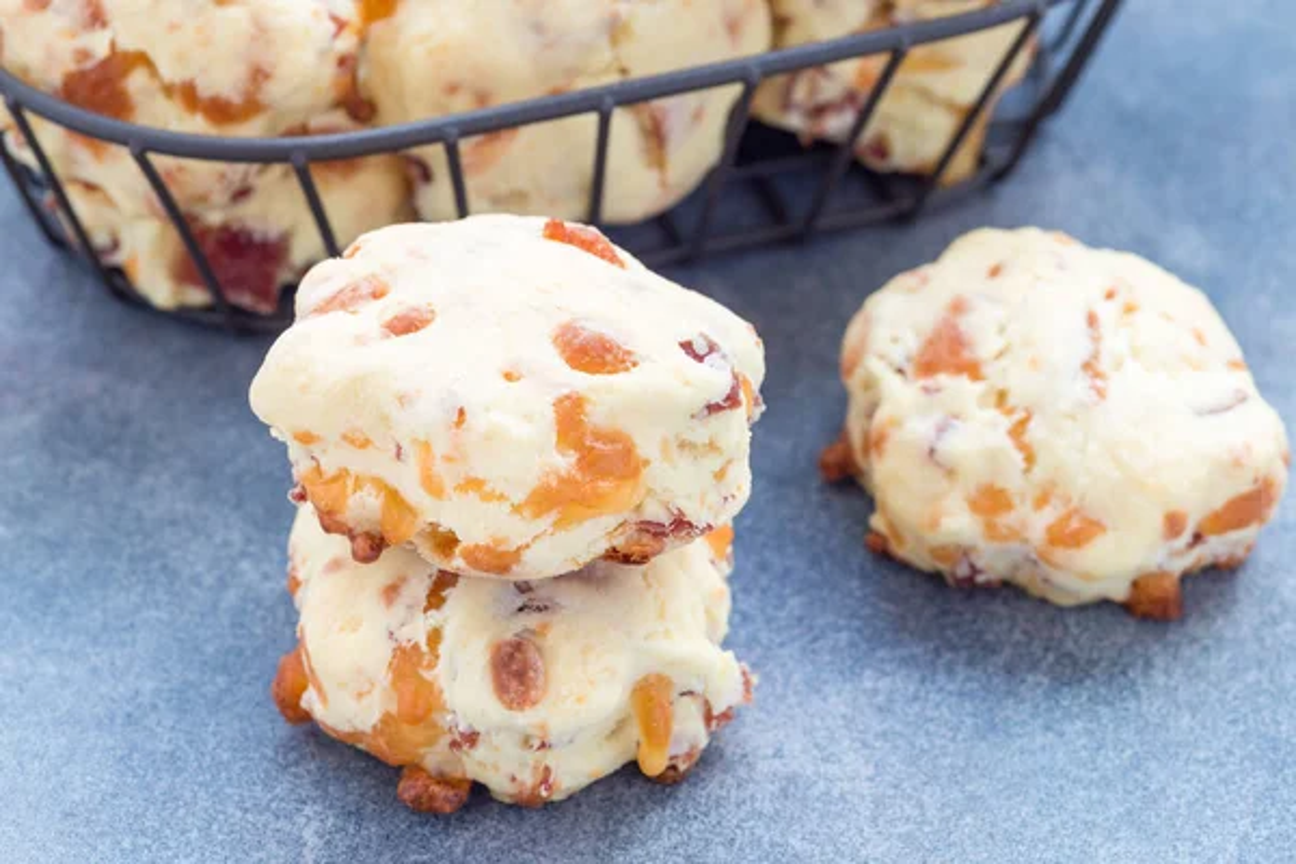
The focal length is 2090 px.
the stack of biscuits at pixel (510, 506) camera depth = 263 millimeters
the point at (210, 582) depth from viewpoint = 334 millimeters
the bottom biscuit in stack at pixel (513, 666) z distance from camera = 287 millimeters
